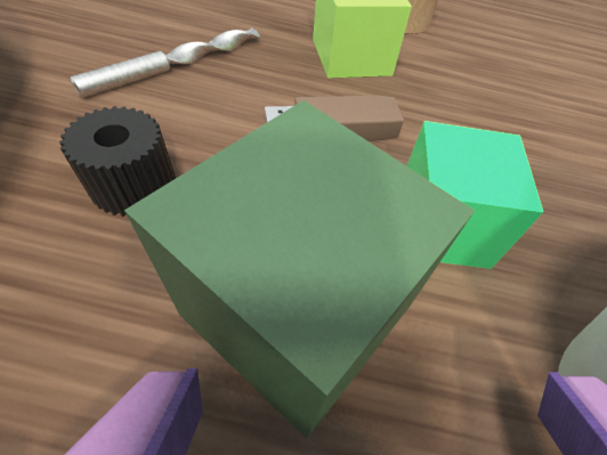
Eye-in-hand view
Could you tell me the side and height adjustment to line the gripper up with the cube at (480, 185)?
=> Right: 33 mm; up: 32 mm
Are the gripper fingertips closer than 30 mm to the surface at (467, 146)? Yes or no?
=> No
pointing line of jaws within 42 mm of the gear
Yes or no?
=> No
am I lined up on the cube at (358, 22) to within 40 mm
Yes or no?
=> No
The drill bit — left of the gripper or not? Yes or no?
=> Yes
